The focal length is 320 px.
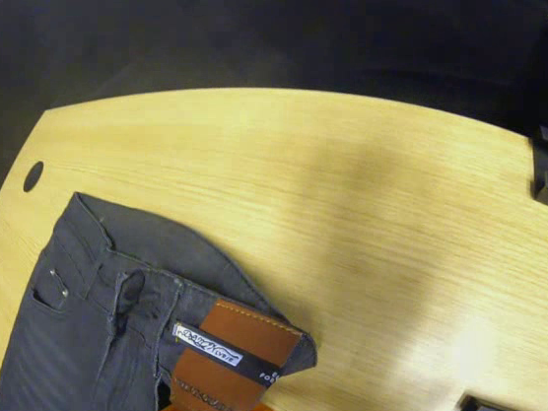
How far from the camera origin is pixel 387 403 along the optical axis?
129 mm

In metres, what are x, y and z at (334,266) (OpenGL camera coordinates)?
(0.036, -0.039, -0.179)

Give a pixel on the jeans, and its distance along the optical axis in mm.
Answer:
[90,339], 185 mm

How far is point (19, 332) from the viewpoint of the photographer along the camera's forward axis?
0.221 meters

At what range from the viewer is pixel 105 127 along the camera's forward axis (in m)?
0.345

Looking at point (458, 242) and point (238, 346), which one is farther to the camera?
point (458, 242)

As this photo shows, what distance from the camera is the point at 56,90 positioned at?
433 mm

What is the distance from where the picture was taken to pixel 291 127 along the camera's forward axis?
24.2cm

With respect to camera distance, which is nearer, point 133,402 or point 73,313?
point 133,402

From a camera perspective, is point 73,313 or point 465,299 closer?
point 465,299

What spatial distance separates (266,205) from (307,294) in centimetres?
7.3

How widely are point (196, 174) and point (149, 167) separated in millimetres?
59

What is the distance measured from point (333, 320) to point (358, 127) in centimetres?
15.2

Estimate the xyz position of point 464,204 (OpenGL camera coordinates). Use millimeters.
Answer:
(119, 8, -171)

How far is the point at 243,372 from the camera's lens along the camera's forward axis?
0.313 ft

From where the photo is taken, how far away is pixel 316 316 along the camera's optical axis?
16.6 centimetres

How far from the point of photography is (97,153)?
0.324 m

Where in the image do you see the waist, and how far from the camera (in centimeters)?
(228, 364), 9.8 centimeters

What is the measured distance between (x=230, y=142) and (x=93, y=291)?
17.6 centimetres
